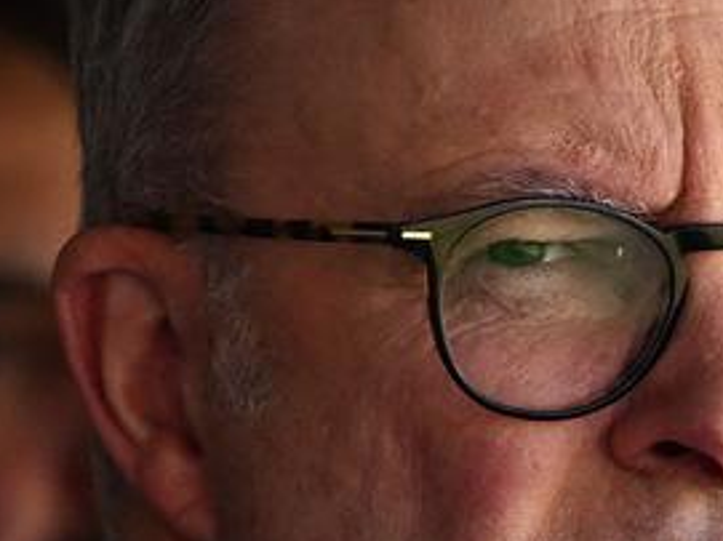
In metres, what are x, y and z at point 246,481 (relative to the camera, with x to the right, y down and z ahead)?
(-0.06, 0.12, 4.05)

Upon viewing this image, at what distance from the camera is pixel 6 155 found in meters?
6.16

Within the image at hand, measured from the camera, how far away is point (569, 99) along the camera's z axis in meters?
3.93

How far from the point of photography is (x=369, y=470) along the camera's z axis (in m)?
3.94

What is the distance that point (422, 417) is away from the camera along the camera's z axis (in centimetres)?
392

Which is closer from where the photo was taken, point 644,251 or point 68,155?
point 644,251

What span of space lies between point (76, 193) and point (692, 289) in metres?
2.34

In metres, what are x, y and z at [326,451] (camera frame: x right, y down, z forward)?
(-0.02, 0.10, 3.97)

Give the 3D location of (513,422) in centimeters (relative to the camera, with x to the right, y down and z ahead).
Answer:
(8, 8, 386)

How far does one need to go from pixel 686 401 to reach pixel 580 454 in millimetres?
93

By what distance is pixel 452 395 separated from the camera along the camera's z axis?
3897 mm

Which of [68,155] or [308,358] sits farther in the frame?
[68,155]

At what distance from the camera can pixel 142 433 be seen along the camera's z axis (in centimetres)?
417

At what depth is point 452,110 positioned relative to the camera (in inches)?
154

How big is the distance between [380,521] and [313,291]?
0.48 feet

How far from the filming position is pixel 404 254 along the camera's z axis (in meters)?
3.94

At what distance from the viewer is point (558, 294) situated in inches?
154

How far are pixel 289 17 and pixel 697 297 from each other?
0.32 m

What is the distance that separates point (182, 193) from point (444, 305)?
0.28m

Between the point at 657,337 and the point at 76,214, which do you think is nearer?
the point at 657,337
